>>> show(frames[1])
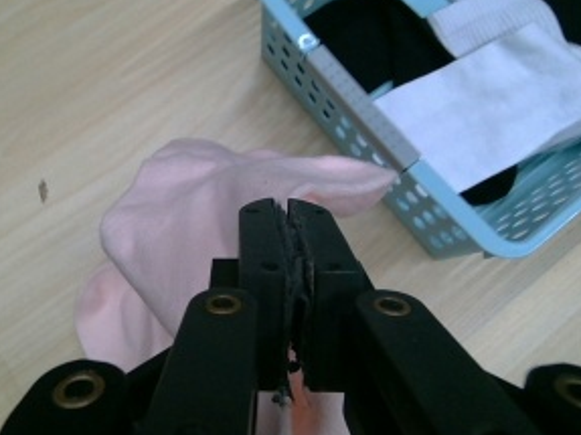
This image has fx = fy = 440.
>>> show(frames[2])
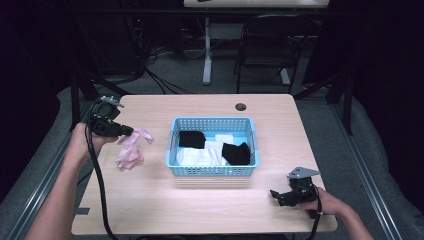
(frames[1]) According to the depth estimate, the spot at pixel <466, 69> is 0.309 m from the camera.
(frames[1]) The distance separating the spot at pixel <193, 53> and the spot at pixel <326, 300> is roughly 0.281 m.
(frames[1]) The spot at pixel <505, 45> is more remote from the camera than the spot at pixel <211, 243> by 0.152 m.
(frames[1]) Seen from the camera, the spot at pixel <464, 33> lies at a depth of 0.322 m.
